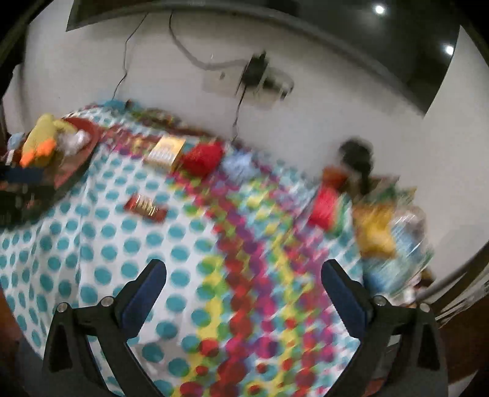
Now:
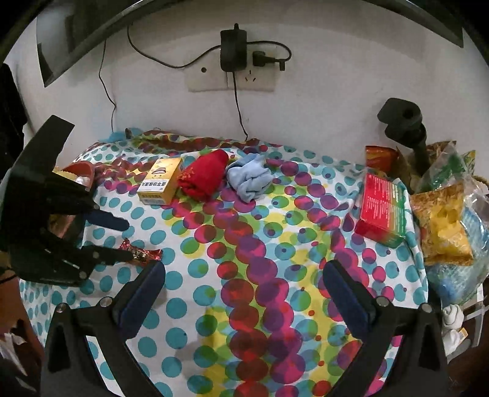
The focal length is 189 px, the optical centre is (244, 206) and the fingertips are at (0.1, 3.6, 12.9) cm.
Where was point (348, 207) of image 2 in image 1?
[305, 204]
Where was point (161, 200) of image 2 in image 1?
[166, 169]
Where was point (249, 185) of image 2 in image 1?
[240, 174]
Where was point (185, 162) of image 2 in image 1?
[185, 144]
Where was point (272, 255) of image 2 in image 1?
[252, 224]
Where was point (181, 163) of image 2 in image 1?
[184, 144]
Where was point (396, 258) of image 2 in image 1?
[337, 245]
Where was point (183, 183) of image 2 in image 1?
[189, 160]
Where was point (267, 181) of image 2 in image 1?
[253, 174]
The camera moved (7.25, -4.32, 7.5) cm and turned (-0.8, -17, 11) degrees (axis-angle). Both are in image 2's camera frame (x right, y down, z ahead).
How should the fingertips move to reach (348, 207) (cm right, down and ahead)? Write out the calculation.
Same point in image 1: (305, 204)
Lens distortion: large, but it has little effect on this depth
With the camera's turn undone = (305, 204) rotated by (0.8, 17, -11) degrees = (373, 181)
Shift in y = 181 - 207 = -26 px
Pixels from centre = 181 - 206 = -25 px
Depth = (focal length · move down - pixels from centre · move ahead) / shift = (189 · (-4.32) - (-25) · 7.5) / (-26) = (-816.48 - (-187.5)) / (-26) = -628.98 / (-26) = 24.2 cm
Right of the camera ≈ 15.0 cm
Down from the camera ≈ 0.1 cm
From the fingertips = (right, down, depth) - fingertips = (15.0, 0.1, 24.2) - (0.1, 3.6, 12.9) = (14.9, -3.5, 11.3) cm
If I closed now, would that point be between the fingertips? no
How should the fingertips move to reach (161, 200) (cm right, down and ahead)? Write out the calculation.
Same point in image 1: (166, 169)
Lens distortion: small
With the camera's turn undone = (166, 169) rotated by (0.8, 17, -11) degrees = (220, 178)
Shift in x = 220 - 161 = 59 px
Pixels from centre = 220 - 244 = -24 px
Depth = (focal length · move right - pixels from centre · move ahead) / shift = (189 · 7.25 - (-24) · 7.5) / 59 = (1370.25 - (-180)) / 59 = 1550.25 / 59 = 26.3 cm
Right of the camera ≈ -12.4 cm
Down from the camera ≈ -0.9 cm
From the fingertips = (right, down, depth) - fingertips = (-12.4, -0.9, 26.3) - (0.1, 3.6, 12.9) = (-12.5, -4.5, 13.4) cm
If I closed now, would that point be between the fingertips? no
